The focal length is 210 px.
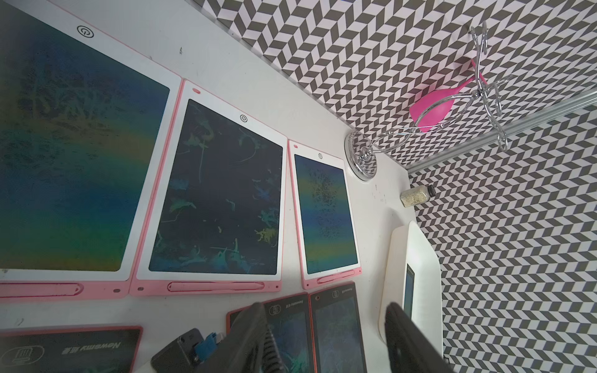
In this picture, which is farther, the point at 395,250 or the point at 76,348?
the point at 395,250

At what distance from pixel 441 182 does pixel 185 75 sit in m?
0.949

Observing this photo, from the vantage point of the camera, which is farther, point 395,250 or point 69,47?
point 395,250

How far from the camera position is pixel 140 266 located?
0.772 ft

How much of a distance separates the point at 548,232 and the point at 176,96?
3.356ft

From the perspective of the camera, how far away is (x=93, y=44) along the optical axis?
0.257m

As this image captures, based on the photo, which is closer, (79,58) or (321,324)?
(79,58)

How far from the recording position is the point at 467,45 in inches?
19.58

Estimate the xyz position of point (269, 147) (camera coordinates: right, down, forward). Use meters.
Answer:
(-0.085, -0.092, 0.413)

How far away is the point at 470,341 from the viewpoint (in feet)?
2.424

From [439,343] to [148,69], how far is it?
85.0 centimetres

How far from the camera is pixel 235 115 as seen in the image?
0.375 metres

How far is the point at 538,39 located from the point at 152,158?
824 millimetres

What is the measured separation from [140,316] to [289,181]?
29.1 cm

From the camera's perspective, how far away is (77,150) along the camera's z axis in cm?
22.4

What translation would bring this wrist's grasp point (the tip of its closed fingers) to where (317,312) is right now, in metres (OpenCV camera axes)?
(0.008, 0.152, 0.299)

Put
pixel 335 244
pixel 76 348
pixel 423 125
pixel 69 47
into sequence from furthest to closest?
1. pixel 423 125
2. pixel 335 244
3. pixel 69 47
4. pixel 76 348

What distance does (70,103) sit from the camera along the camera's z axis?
23.0 centimetres

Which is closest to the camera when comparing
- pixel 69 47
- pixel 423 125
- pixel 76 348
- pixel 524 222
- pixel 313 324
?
pixel 76 348

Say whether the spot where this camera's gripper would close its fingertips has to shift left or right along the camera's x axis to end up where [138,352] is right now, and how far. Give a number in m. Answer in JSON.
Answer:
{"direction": "left", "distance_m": 0.183}

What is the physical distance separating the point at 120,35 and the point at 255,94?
0.202 meters

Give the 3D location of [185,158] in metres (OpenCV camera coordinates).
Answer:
(-0.182, -0.051, 0.297)

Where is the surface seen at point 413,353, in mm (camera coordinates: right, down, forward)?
(32, 46, 66)

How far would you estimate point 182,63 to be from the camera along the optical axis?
1.087 feet

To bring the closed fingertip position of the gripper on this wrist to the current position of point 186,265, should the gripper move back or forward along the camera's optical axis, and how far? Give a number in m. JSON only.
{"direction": "forward", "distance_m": 0.171}

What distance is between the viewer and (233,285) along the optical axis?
300 mm

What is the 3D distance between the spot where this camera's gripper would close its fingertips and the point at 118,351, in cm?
24.3
